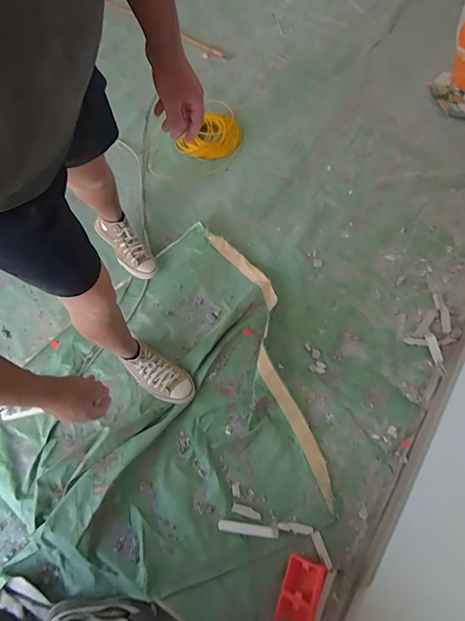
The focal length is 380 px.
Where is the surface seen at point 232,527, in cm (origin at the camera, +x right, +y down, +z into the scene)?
(0.1, 57.2, 101.0)

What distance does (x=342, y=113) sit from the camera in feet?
5.37

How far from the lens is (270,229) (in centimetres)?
140.1

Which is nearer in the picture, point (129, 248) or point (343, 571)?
point (343, 571)

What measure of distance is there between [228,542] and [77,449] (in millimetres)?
480

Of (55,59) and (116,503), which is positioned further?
(116,503)

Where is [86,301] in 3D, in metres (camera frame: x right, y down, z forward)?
(-0.284, -0.017, 0.745)

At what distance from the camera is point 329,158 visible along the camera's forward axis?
1523 millimetres

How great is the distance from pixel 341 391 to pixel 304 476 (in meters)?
0.27

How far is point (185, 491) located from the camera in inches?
41.54

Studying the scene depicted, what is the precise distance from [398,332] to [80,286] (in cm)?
99.5

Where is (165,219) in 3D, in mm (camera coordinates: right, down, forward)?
(-244, -333, 1399)

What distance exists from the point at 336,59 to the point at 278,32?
332 millimetres

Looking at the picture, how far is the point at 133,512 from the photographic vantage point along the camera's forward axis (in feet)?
3.37

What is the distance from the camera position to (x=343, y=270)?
1.31 metres

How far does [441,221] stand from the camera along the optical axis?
1394 mm

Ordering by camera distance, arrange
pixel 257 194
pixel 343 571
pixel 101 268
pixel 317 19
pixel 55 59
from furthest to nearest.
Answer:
pixel 317 19 > pixel 257 194 > pixel 343 571 > pixel 101 268 > pixel 55 59

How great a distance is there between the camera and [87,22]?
0.32 m

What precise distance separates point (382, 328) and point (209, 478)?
719mm

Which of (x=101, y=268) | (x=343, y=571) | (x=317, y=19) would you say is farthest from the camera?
(x=317, y=19)

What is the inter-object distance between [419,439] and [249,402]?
0.50m

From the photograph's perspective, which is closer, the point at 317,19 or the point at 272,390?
the point at 272,390

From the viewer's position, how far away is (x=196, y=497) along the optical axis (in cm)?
104.9
